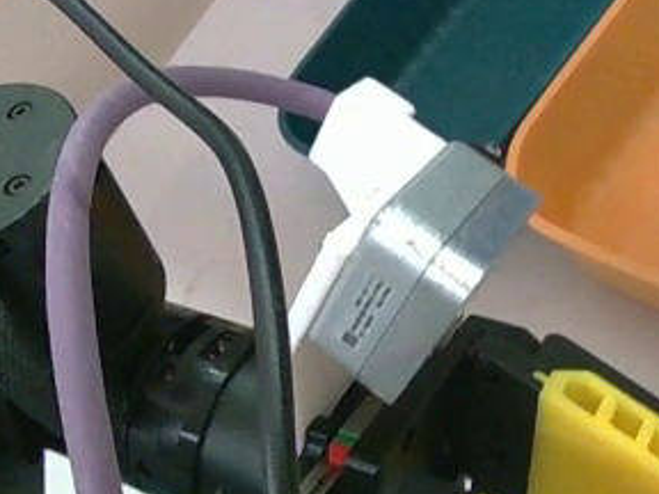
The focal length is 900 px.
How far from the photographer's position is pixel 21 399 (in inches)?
8.59

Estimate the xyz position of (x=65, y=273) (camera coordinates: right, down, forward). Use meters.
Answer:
(-0.045, 0.004, 0.151)

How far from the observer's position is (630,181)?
46.0cm

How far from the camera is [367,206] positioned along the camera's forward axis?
0.178 meters

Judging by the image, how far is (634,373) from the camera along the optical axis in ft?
1.340

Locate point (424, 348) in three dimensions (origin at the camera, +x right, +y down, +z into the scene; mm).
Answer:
(18, 20, 176)

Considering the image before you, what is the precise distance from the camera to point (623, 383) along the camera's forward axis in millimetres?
239

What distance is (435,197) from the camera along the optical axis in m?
0.173

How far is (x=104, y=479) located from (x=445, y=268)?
0.071 meters

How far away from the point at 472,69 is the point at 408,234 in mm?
413

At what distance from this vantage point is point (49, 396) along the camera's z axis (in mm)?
216

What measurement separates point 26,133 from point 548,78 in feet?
0.963

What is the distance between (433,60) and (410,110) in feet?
1.292

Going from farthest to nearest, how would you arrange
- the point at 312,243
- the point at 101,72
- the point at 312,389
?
the point at 101,72 > the point at 312,243 > the point at 312,389

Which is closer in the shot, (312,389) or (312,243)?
(312,389)

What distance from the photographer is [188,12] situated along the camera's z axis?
84.0cm

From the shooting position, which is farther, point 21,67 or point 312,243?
point 21,67

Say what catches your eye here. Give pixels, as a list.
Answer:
- black cable (271, 328)
